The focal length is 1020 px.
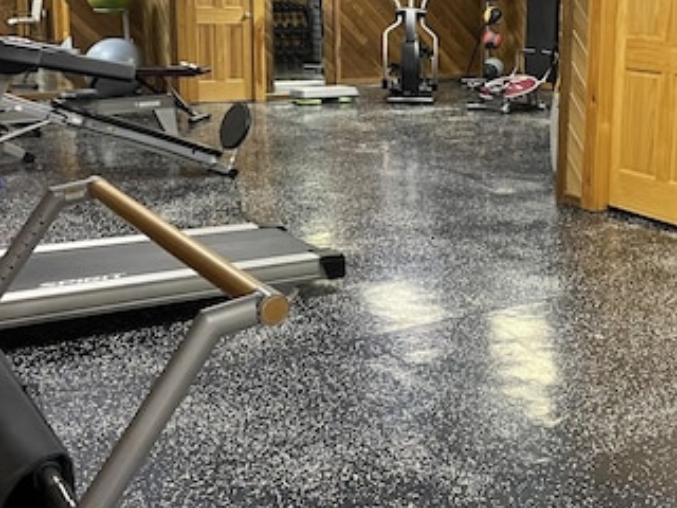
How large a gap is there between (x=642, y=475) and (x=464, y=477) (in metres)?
0.49

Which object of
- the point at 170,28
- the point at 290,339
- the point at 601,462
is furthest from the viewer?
the point at 170,28

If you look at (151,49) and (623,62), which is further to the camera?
(151,49)

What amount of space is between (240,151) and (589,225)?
3.29m

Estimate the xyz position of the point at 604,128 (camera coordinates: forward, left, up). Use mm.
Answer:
(5818, -1545, 731)

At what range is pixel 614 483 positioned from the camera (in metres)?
2.77

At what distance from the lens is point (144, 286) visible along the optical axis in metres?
4.05

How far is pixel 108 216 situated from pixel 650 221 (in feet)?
9.95

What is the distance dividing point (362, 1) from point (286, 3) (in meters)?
1.95

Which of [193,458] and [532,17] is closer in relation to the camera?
[193,458]

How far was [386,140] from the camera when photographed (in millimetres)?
8589

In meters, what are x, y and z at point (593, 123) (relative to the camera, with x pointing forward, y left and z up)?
(5.83, -1.49, 0.76)

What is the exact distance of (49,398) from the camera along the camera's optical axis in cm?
343

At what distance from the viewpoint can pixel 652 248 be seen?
5128mm

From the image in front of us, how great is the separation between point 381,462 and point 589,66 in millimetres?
3542

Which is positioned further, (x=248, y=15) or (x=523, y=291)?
(x=248, y=15)

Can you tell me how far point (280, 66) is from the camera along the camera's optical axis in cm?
1470

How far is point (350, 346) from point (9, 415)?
243 centimetres

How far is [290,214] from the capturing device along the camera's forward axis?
5.90 m

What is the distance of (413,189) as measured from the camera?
6624 mm

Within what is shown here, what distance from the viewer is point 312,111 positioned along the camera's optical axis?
10.6m

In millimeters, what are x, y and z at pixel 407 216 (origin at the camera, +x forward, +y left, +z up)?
(5880, -397, 214)

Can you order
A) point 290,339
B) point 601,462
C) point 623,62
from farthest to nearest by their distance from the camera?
point 623,62 → point 290,339 → point 601,462
